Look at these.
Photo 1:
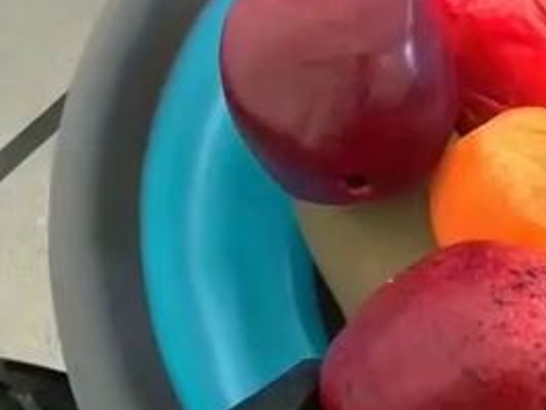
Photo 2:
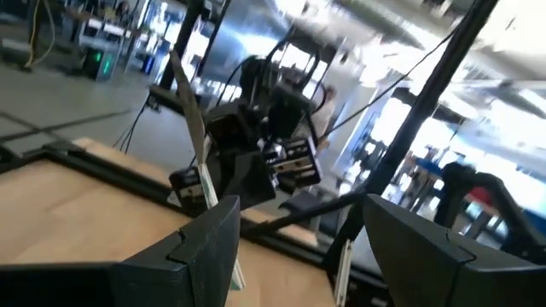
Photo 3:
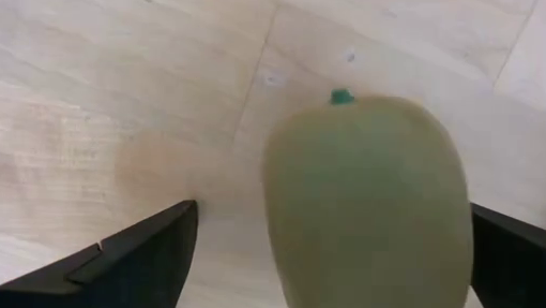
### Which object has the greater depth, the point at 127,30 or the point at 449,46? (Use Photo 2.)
point at 127,30

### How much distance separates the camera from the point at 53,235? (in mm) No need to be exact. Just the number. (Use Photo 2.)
442

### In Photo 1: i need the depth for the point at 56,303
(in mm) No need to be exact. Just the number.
132

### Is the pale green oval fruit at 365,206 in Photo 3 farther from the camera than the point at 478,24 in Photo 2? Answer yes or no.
No

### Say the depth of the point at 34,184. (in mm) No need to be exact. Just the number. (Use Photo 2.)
527

